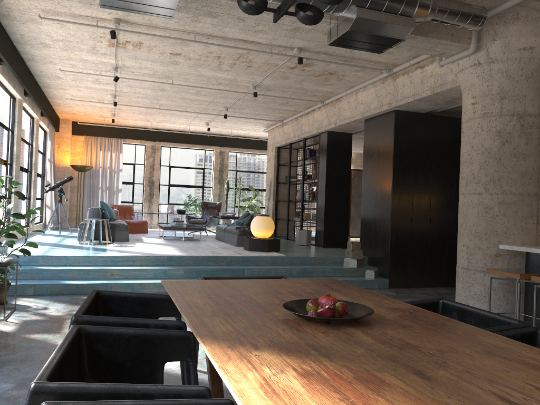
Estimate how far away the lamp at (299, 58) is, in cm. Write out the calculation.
Edge pixels: (296, 47), (299, 64)
Actual size ≈ 25.9 cm
Size in pixels = √((299 − 296)² + (64 − 47)²) = 17 px
Focal length ≈ 470 px
Distance from the camera = focal length × actual size / size in pixels = 470 × 25.9 / 17 = 716.1 cm
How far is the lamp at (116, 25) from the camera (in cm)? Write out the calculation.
Edge pixels: (116, 18), (113, 39)
Actual size ≈ 28.4 cm
Size in pixels = √((116 − 113)² + (39 − 18)²) = 21 px
Distance from the camera = focal length × actual size / size in pixels = 470 × 28.4 / 21 = 635.6 cm
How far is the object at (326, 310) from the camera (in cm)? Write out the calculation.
Edge pixels: (317, 310), (335, 310)
Actual size ≈ 8.8 cm
Size in pixels = 335 − 317 = 18 px
Distance from the camera = focal length × actual size / size in pixels = 470 × 8.8 / 18 = 229.8 cm
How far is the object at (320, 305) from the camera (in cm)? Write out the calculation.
Edge pixels: (306, 305), (335, 305)
Actual size ≈ 14.3 cm
Size in pixels = 335 − 306 = 29 px
Distance from the camera = focal length × actual size / size in pixels = 470 × 14.3 / 29 = 231.8 cm
